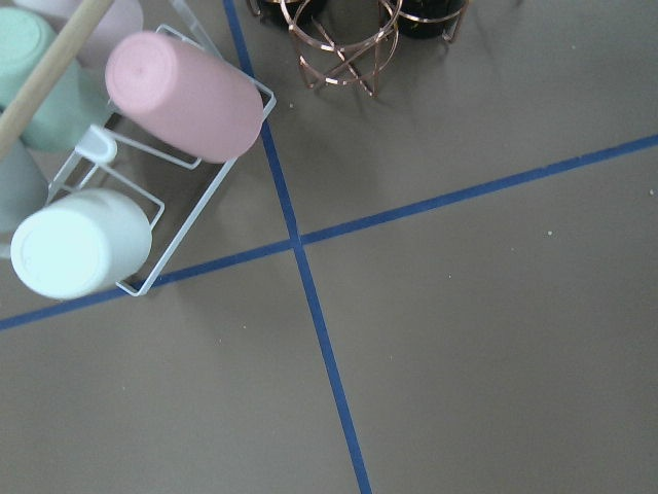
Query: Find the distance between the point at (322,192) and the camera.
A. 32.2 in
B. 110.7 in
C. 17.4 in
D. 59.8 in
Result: C
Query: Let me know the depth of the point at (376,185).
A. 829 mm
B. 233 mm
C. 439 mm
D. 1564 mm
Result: C
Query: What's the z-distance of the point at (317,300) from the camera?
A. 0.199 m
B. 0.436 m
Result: B
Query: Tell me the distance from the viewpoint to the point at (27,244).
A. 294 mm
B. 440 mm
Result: A
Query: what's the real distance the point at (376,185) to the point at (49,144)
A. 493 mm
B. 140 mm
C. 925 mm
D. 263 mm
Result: D
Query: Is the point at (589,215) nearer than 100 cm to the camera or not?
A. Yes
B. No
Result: A
